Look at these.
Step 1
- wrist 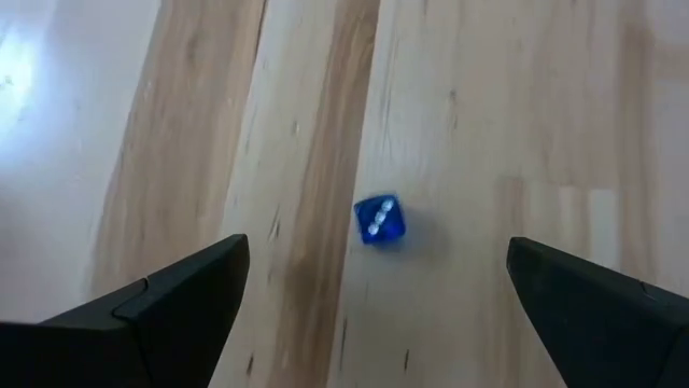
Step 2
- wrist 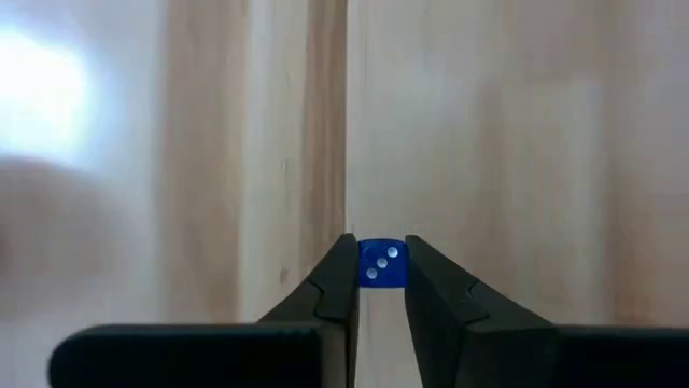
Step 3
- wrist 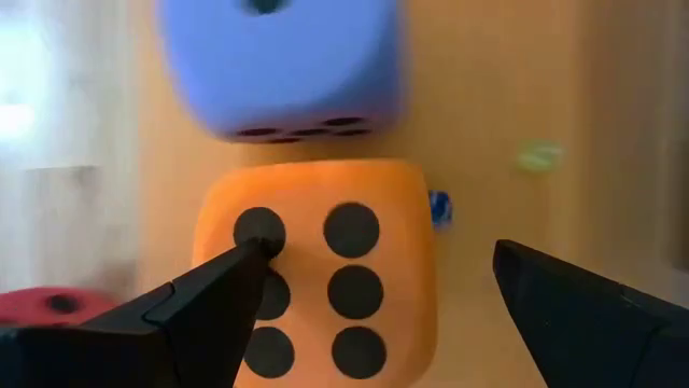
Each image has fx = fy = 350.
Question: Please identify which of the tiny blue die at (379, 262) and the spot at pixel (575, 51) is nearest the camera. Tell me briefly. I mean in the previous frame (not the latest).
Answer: I'd say the tiny blue die at (379, 262).

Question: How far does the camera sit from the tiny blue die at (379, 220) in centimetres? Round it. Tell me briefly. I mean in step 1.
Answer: Approximately 11 cm.

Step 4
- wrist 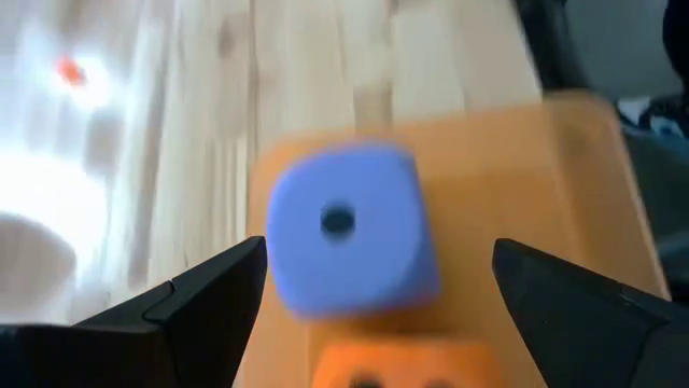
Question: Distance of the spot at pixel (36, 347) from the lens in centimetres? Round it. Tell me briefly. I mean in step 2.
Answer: That's 17 cm.

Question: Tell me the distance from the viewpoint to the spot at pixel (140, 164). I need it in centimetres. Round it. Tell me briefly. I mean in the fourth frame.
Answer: The camera is 32 cm from the spot at pixel (140, 164).

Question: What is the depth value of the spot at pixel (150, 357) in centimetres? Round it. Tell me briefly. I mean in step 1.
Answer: About 6 cm.

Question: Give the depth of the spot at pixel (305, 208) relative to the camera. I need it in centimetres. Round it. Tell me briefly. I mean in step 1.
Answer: I'd say 12 cm.

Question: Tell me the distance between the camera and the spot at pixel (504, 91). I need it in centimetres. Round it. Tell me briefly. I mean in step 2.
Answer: That's 13 cm.

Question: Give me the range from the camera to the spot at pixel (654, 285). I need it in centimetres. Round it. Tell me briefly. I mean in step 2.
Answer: Estimated at 12 cm.

